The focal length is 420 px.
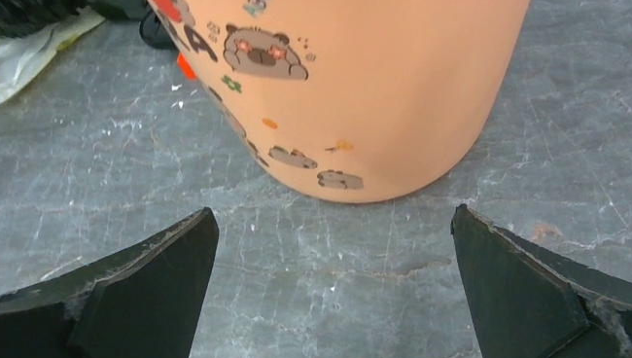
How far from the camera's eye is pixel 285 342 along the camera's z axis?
280 mm

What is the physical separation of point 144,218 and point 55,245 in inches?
2.97

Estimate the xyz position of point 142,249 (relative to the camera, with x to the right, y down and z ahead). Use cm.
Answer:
(-4.3, 1.7, 10.7)

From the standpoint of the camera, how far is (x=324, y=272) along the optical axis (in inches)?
11.81

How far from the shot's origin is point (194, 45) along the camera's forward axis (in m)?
0.197

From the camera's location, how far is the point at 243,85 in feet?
0.669

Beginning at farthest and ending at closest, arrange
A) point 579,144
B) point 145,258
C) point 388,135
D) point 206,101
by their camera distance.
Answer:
point 206,101 → point 579,144 → point 388,135 → point 145,258

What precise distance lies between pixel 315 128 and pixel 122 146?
25.0 cm

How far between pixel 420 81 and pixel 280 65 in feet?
0.213

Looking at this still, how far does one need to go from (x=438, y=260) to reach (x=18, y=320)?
263 mm

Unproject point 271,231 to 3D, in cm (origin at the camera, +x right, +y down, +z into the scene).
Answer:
(-3.3, 4.0, 32.4)

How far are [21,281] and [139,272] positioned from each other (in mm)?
318

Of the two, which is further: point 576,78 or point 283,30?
point 576,78

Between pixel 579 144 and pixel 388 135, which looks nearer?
pixel 388 135

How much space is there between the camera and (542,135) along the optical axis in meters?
0.323

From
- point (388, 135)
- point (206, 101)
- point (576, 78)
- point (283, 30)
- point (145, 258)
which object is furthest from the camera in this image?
point (206, 101)

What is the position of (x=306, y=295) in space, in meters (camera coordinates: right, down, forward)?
(-0.006, 0.081, 0.294)

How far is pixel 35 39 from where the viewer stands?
1.568 ft

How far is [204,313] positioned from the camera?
11.85 inches

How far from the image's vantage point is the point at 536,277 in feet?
0.285

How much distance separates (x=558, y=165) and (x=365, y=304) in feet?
0.590

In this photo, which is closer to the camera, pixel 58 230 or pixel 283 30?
pixel 283 30

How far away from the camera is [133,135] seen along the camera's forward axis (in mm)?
400
